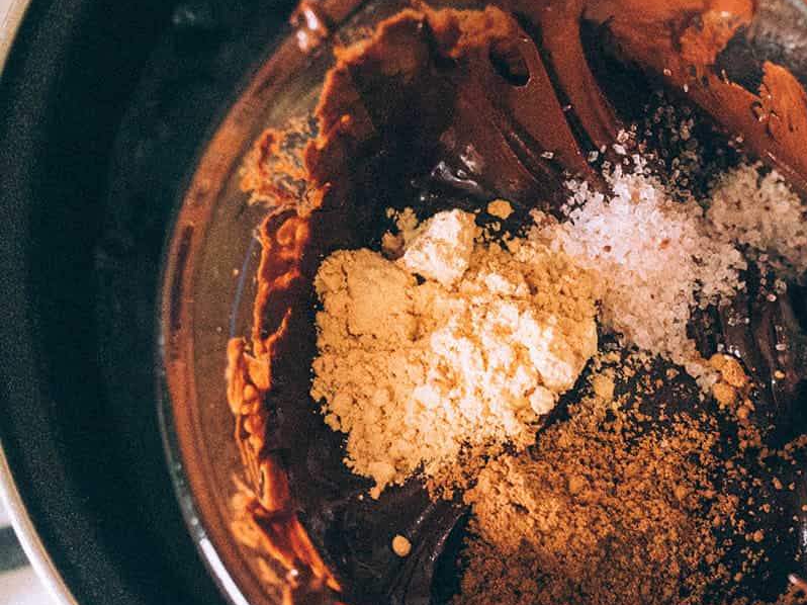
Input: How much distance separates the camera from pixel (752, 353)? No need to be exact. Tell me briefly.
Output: The z-distance from the camera to pixel (752, 353) is 262 mm.
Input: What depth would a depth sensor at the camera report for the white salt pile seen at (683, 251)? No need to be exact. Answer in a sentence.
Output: The depth at the white salt pile seen at (683, 251) is 266 mm.
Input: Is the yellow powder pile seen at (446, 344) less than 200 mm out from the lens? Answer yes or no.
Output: No.
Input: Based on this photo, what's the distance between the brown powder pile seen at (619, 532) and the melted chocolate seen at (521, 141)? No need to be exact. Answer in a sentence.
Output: In the real scene, the brown powder pile seen at (619, 532) and the melted chocolate seen at (521, 141) are separated by 61 mm, point to point.
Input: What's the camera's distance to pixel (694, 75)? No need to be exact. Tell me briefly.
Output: Pixel (694, 75) sits 270 mm from the camera.
